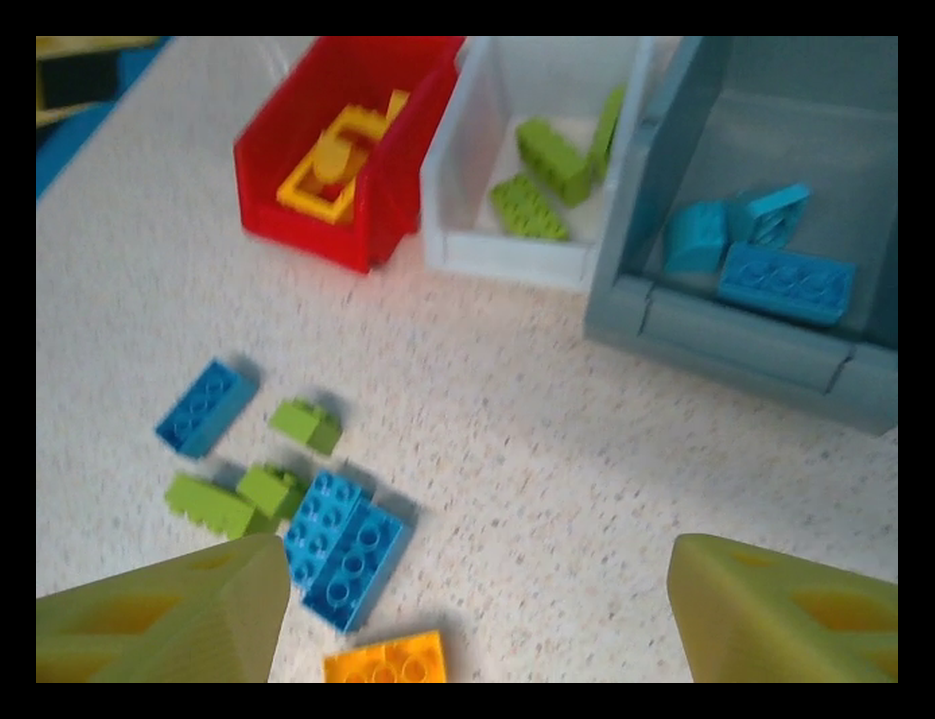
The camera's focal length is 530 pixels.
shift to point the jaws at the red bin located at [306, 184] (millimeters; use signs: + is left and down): (130, -17)
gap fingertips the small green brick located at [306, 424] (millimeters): 249
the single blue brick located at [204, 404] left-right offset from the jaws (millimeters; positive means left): 182
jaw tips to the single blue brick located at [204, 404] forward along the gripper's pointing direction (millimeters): 239
